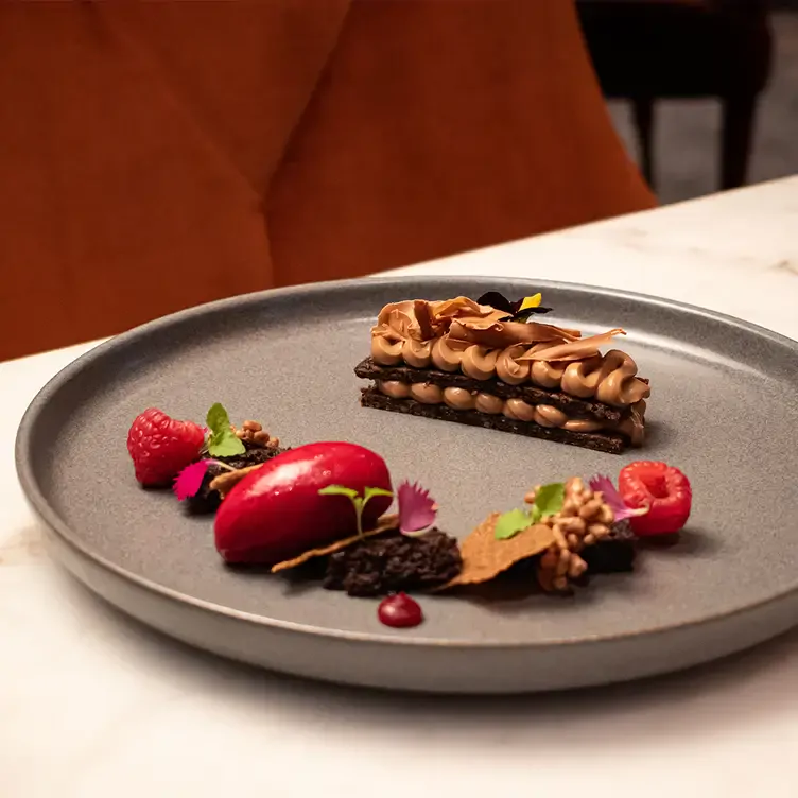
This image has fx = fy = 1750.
> Estimate the distance between the camera and the raspberry @ (162, 446). Round it. Write numbers in words.
Fifty-four centimetres
> Estimate the distance between the camera and the chocolate dessert slice. Round it. Write numbers in words.
Sixty-one centimetres
> Estimate the distance between the camera and the point at (534, 578). Round it. Write numbers in words.
Forty-nine centimetres
